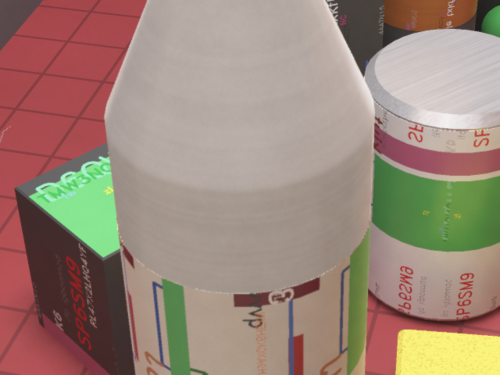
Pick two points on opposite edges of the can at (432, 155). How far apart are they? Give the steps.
Physical size ≈ 12.6 cm
Edges: (432, 30), (432, 319)
Size in pixels = 319 - 30 = 289 px
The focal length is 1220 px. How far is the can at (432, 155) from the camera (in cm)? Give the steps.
Distance = focal length * physical size / size in pixels = 1220 * 12.6 / 289 = 53.2 cm
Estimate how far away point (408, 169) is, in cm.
49.0
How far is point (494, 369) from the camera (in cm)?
47.4
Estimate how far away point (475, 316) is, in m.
0.533
